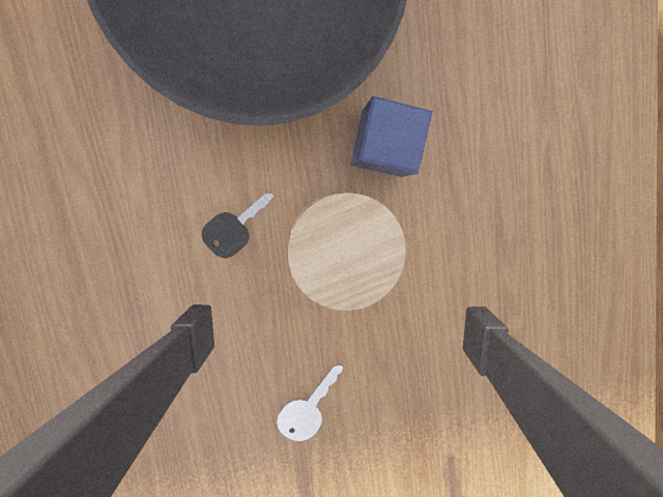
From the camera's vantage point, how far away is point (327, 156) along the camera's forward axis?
0.20 metres

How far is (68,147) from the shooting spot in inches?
7.51

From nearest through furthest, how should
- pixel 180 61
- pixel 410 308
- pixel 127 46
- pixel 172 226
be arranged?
1. pixel 127 46
2. pixel 180 61
3. pixel 172 226
4. pixel 410 308

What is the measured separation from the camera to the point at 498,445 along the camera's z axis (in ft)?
0.80

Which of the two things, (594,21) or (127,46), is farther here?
(594,21)

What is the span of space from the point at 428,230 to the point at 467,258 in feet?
0.11

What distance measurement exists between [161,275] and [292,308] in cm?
8.1

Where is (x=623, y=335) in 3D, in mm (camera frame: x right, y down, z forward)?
(204, 61, 241)

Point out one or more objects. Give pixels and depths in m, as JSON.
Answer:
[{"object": "block", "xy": [391, 137], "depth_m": 0.175}, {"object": "cylinder", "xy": [346, 251], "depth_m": 0.165}, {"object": "key", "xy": [231, 230], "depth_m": 0.203}]

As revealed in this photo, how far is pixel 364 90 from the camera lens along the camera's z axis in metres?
0.20

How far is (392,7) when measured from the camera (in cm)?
16.3

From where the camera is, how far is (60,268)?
19.9cm

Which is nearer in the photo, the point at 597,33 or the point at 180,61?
the point at 180,61

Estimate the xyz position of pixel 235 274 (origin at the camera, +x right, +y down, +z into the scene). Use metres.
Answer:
(-0.058, 0.016, 0.209)

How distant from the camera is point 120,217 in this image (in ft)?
0.65

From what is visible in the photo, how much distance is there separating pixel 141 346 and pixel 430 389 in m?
0.19

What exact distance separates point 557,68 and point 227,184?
212mm

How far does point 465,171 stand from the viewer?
0.702 ft
